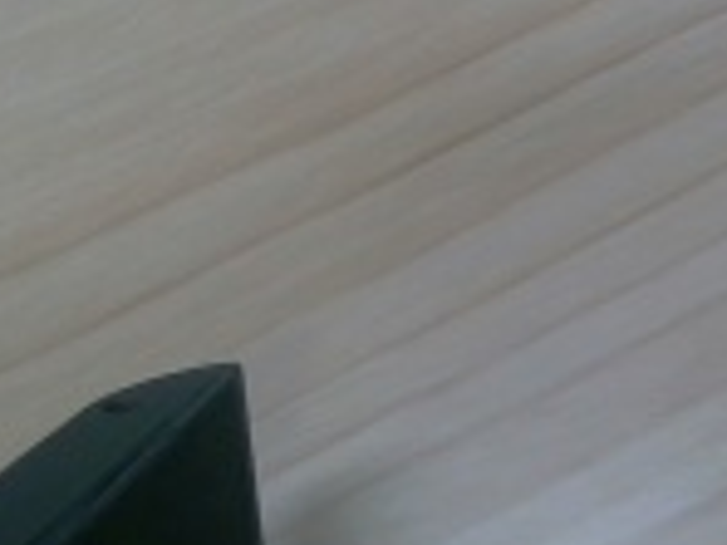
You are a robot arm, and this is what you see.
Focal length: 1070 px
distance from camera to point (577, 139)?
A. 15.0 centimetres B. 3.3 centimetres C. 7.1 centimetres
A
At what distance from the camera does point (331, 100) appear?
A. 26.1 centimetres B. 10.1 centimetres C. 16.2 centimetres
C
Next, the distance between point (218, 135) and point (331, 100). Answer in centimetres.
1.6 centimetres.
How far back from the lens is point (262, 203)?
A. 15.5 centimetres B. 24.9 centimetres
A
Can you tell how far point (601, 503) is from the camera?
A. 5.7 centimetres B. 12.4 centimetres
B
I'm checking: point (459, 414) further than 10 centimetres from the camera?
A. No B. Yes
B
